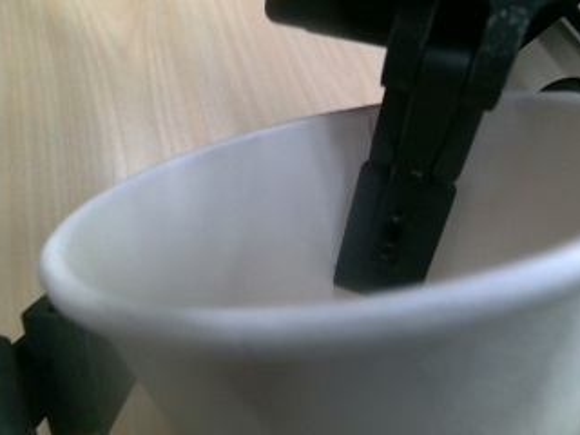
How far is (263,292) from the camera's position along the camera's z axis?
0.347 ft

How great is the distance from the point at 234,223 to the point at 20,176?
103 mm

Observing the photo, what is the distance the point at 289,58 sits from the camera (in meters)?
0.294

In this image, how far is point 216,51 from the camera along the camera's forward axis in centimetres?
25.5

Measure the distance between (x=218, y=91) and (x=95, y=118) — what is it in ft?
0.250

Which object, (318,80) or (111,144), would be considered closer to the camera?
(111,144)

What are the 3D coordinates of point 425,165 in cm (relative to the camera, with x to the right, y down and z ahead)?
(2.8, -1.1, 8.0)

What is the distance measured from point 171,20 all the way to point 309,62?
0.107 metres

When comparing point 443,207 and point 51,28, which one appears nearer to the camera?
point 443,207

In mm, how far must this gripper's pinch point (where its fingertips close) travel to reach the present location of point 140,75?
158

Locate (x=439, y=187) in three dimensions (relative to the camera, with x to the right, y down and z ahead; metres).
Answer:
(0.032, -0.006, 0.083)

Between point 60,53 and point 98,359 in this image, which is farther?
point 60,53

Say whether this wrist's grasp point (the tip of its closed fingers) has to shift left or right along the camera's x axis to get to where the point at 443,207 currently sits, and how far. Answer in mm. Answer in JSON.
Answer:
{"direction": "right", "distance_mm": 20}

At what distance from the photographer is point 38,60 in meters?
0.184

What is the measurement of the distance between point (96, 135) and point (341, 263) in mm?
140

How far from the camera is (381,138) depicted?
8.4 centimetres

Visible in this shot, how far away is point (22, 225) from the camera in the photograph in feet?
0.470

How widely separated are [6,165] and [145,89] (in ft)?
0.260

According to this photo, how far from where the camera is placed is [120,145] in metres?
0.181

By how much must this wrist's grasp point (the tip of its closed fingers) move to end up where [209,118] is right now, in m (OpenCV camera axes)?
(-0.058, -0.061, 0.107)

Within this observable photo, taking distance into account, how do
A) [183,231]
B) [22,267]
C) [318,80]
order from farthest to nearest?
1. [318,80]
2. [22,267]
3. [183,231]

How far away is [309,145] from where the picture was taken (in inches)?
4.17

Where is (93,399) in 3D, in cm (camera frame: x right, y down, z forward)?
(-3.3, 3.0, 6.7)

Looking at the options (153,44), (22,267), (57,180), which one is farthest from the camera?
(153,44)

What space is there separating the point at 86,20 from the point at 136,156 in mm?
91

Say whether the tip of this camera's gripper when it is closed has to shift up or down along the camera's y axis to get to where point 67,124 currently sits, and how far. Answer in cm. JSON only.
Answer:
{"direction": "up", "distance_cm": 4.7}

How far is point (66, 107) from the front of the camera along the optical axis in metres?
0.177
